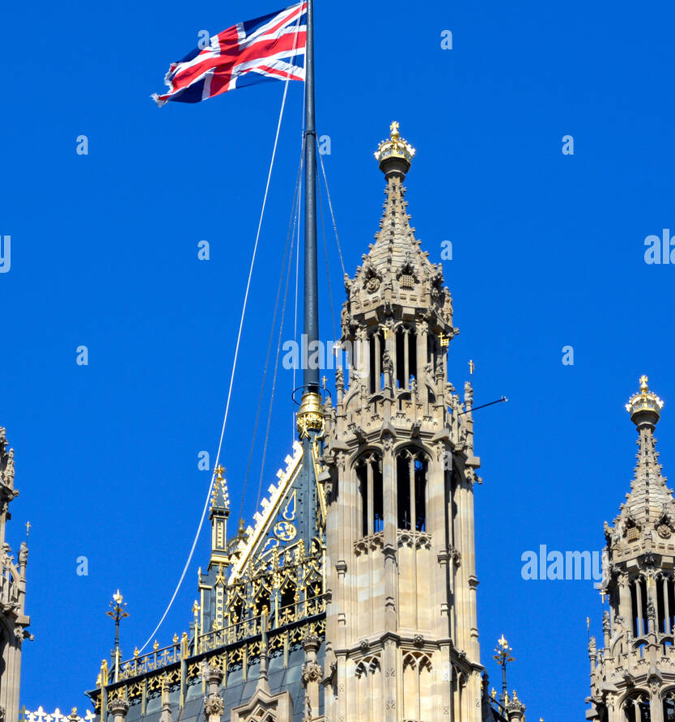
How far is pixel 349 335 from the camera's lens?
261 feet

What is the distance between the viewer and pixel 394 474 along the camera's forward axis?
249ft

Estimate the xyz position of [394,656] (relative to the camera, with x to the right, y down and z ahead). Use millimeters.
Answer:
(1388, 7175, 72618)

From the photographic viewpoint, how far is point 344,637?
73867mm

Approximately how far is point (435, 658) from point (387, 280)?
38.2 feet

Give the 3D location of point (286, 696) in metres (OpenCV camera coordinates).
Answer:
(-1.30, 8.62, 76.72)

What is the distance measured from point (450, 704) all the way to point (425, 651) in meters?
1.48

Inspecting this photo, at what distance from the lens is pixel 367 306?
79.6 meters

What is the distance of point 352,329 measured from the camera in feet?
261

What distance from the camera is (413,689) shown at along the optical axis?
239 feet

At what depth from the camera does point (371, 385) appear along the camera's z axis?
7800cm

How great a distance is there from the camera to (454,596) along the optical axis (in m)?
74.8

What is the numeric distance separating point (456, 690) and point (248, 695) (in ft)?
25.5

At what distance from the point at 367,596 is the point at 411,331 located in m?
8.47

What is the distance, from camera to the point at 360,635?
73.6 metres

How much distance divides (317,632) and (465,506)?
5581 millimetres

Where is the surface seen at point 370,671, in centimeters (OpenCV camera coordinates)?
(80, 758, 7292)

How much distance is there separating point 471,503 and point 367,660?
6.22m
